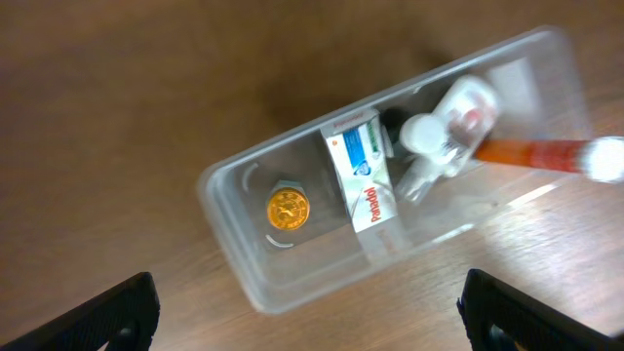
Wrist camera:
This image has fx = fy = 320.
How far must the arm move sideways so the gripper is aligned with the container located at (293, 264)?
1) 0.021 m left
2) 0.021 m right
1

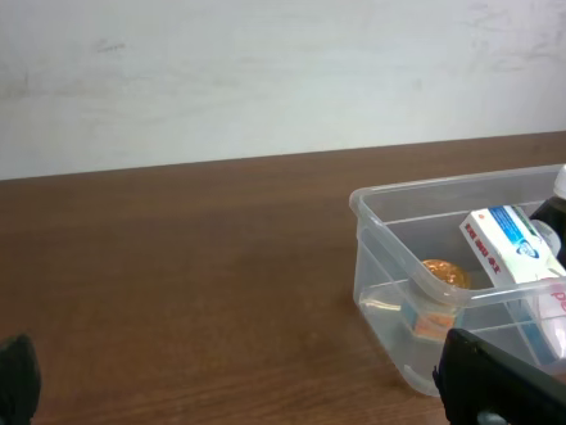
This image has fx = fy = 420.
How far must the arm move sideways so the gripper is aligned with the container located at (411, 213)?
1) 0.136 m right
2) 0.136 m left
1

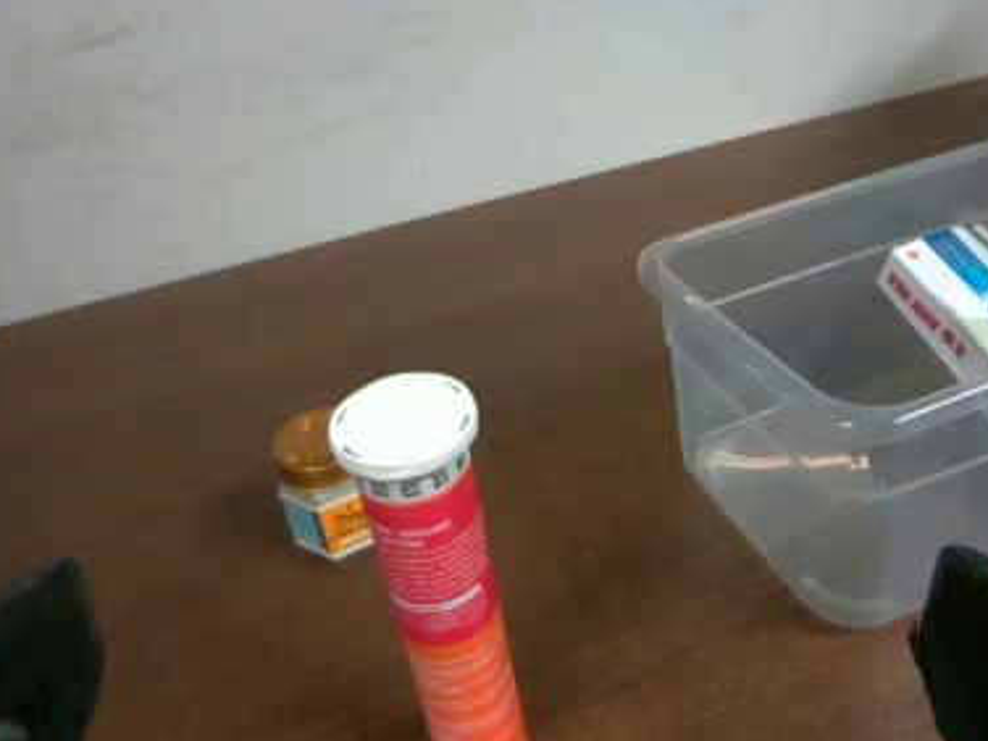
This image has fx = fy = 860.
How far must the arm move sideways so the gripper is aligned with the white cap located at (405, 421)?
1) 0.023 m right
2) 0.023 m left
2

